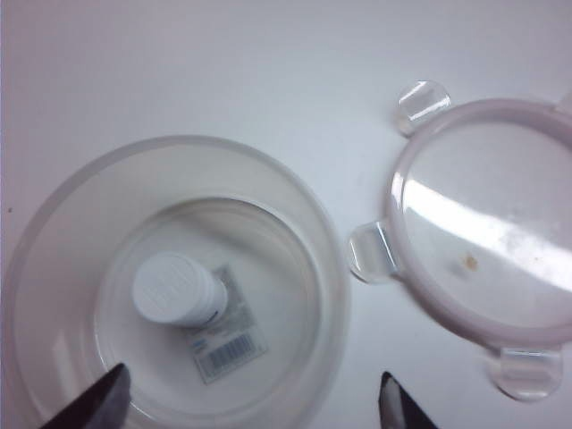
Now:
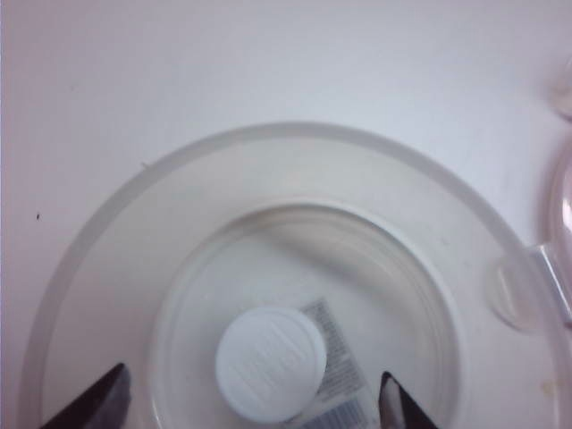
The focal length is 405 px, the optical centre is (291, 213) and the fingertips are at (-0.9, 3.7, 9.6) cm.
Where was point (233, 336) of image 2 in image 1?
[144, 270]
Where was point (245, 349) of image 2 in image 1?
[151, 278]
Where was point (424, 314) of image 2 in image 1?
[299, 273]
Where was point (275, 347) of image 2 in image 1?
[171, 276]
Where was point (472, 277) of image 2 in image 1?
[332, 246]
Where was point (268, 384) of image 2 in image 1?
[165, 299]
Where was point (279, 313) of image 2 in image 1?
[176, 255]
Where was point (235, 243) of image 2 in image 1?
[165, 226]
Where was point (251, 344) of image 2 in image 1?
[155, 274]
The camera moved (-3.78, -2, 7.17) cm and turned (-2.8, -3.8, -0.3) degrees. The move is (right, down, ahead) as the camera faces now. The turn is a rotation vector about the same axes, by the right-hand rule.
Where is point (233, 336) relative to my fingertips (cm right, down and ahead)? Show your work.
Match in image 1: (144, 270)
Lens distortion: small
Corrected for the turn = (144, 270) rotated by (2.8, 3.8, 0.3) degrees = (174, 248)
Parallax in y = 248 - 336 = -88 px
Pixels from centre = 248 - 213 = 35 px
Depth = (focal length * move down - pixels from centre * move ahead) / parallax = (405 * (-2) - 35 * 7.17) / (-88) = (-810 - 250.95) / (-88) = -1060.95 / (-88) = 12.1 cm
Right of the camera = (x - centre x) * depth / focal length = (233 - 291) * 12.1 / 405 = -1.7 cm
Down from the camera = (y - centre y) * depth / focal length = (336 - 213) * 12.1 / 405 = 3.7 cm
Offset = (right, down, depth) - fingertips = (-1.7, 3.7, 12.1) - (-0.9, 3.7, 9.6) = (-0.8, 0.0, 2.5) cm
Between the fingers? no
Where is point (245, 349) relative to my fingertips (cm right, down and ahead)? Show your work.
Match in image 1: (151, 278)
Lens distortion: small
Corrected for the turn = (151, 278) rotated by (2.8, 3.8, 0.3) degrees = (181, 256)
Parallax in y = 256 - 349 = -93 px
Pixels from centre = 256 - 213 = 43 px
Depth = (focal length * move down - pixels from centre * move ahead) / parallax = (405 * (-2) - 43 * 7.17) / (-93) = (-810 - 308.31) / (-93) = -1118.31 / (-93) = 12.0 cm
Right of the camera = (x - centre x) * depth / focal length = (245 - 291) * 12.0 / 405 = -1.4 cm
Down from the camera = (y - centre y) * depth / focal length = (349 - 213) * 12.0 / 405 = 4.0 cm
Offset = (right, down, depth) - fingertips = (-1.4, 4.0, 12.0) - (-0.9, 3.7, 9.6) = (-0.5, 0.3, 2.4) cm
Between the fingers? no
